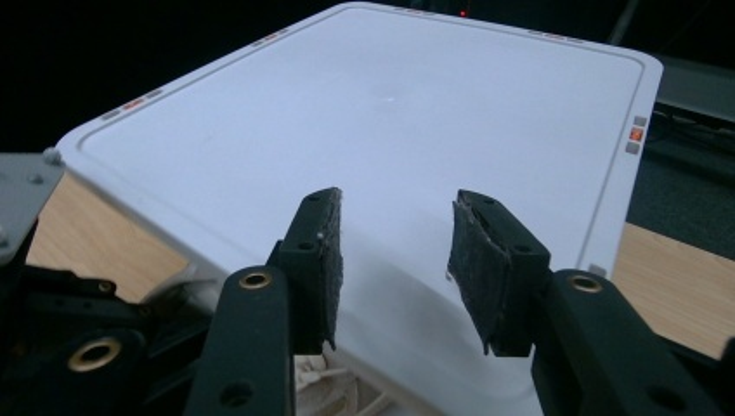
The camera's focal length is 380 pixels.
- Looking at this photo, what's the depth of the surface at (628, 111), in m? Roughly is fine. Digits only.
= 0.20
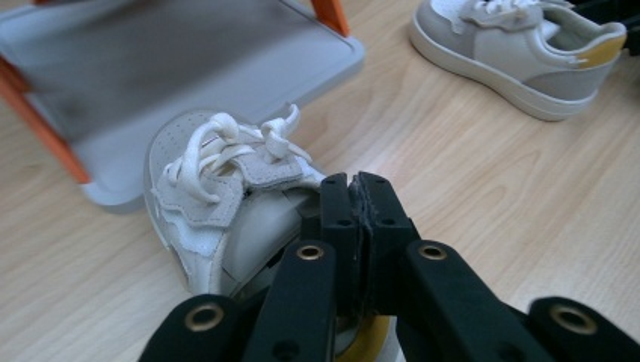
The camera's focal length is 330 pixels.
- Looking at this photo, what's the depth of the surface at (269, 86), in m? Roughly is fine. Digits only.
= 0.26
